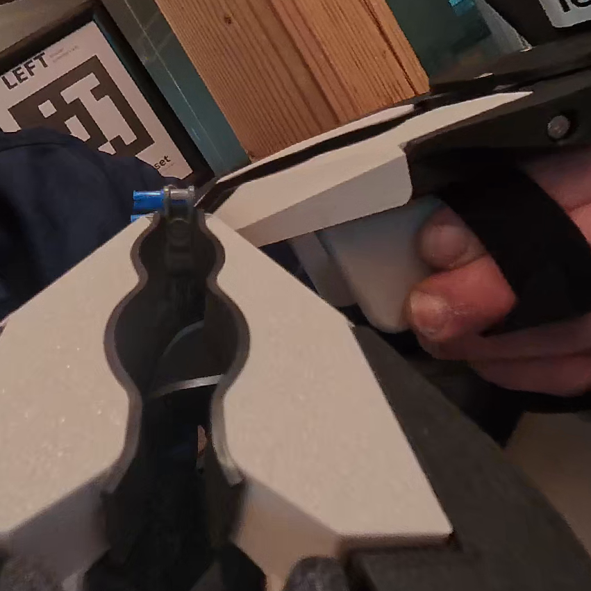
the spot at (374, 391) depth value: 3.4 in
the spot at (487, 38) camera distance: 171.2 in
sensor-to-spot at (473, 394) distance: 12.6 in
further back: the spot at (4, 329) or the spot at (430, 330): the spot at (430, 330)
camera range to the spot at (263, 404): 3.2 in
